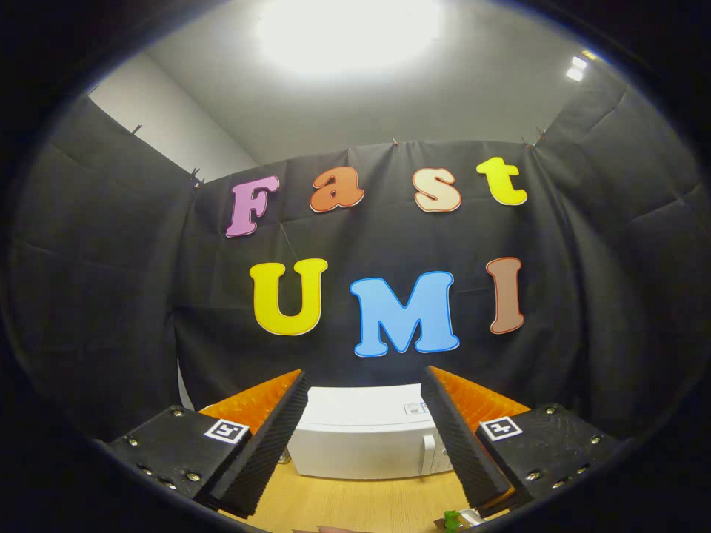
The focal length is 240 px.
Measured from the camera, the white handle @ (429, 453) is 324 millimetres away.
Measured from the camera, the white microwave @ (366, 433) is 371 millimetres away.
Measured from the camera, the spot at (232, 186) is 1043 millimetres away.
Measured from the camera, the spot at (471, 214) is 809 millimetres away.
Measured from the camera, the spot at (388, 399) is 549 millimetres away.
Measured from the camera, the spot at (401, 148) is 972 millimetres away.
